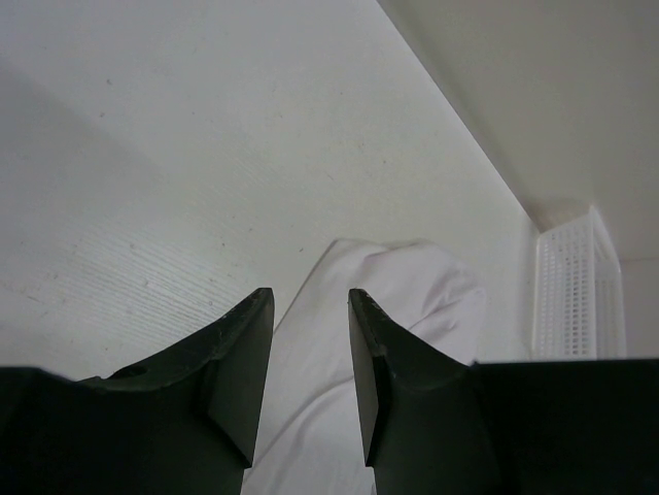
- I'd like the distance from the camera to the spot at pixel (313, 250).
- Approx. 37.2 cm
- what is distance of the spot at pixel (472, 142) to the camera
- Approx. 64.7 cm
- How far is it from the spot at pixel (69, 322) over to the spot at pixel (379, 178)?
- Approx. 33.4 cm
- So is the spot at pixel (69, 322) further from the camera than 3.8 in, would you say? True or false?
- True
